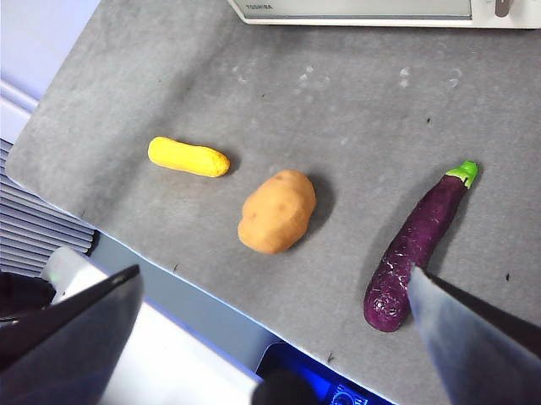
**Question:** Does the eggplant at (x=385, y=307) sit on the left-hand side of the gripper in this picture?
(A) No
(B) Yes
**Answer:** A

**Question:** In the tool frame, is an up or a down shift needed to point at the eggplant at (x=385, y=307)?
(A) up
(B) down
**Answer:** B

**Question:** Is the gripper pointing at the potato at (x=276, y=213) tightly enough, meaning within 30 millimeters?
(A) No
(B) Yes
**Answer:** A

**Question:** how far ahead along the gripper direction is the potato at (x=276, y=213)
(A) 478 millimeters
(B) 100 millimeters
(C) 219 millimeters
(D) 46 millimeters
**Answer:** C

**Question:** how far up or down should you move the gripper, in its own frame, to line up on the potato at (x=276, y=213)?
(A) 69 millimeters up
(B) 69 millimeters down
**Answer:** B

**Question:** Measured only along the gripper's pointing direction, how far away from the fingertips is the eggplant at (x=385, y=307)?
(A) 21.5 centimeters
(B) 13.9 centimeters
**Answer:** B

